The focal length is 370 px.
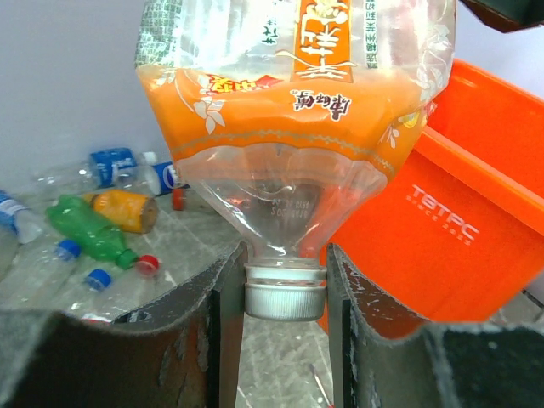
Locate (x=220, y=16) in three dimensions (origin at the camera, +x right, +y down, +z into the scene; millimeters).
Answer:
(-17, -64, 127)

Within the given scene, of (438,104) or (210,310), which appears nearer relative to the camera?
(210,310)

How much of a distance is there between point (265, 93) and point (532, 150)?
20.64 inches

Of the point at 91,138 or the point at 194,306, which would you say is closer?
the point at 194,306

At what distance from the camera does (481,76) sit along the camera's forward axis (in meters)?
0.514

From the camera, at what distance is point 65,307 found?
529 mm

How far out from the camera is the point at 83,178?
696mm

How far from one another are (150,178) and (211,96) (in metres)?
0.631

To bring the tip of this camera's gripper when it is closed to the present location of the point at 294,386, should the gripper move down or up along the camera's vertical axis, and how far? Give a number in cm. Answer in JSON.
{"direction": "down", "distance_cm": 23.5}

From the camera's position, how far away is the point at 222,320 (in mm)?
94

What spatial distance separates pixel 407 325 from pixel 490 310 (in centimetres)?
34.9

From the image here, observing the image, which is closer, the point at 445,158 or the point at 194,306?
the point at 194,306

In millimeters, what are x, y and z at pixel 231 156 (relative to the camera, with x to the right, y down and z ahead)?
(-13, -15, 122)

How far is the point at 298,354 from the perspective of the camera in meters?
0.542

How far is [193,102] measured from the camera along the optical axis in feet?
0.391

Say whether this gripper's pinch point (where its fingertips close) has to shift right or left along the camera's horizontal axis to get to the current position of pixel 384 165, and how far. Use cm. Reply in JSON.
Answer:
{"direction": "right", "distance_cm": 3.3}

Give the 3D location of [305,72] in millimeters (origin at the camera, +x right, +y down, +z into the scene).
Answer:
(11, -43, 120)

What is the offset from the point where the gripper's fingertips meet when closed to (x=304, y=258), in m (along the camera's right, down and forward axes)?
(0.004, 0.001, -0.023)

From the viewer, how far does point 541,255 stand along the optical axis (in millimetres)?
284

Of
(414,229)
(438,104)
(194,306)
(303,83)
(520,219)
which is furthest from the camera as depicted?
(438,104)

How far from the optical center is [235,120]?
117 millimetres

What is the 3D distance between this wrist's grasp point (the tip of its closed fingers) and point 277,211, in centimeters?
3.0

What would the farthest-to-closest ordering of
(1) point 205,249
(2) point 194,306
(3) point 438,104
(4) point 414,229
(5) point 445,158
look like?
(1) point 205,249, (3) point 438,104, (4) point 414,229, (5) point 445,158, (2) point 194,306

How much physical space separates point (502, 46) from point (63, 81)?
810 mm

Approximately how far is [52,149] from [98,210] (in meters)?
0.151

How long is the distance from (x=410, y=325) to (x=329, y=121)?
0.069 meters

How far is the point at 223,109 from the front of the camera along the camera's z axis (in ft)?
0.384
